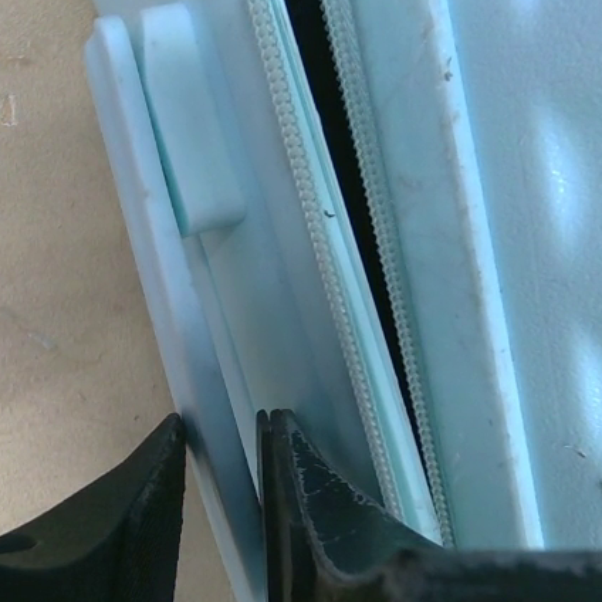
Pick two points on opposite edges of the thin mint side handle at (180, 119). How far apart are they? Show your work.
Physical size ≈ 1.2 cm
Opposite edges: (153, 126), (215, 110)
Size in pixels = √((215 − 153)² + (126 − 110)²) = 64 px
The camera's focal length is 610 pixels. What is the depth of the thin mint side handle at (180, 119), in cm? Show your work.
Distance from the camera = focal length × physical size ÷ size in pixels = 610 × 1.2 ÷ 64 = 11.4 cm
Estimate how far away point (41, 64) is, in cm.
19.3
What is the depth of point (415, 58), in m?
0.09
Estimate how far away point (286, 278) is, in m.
0.12
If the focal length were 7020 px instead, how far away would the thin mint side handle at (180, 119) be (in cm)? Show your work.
Distance from the camera = focal length × physical size ÷ size in pixels = 7020 × 1.2 ÷ 64 = 131.6 cm
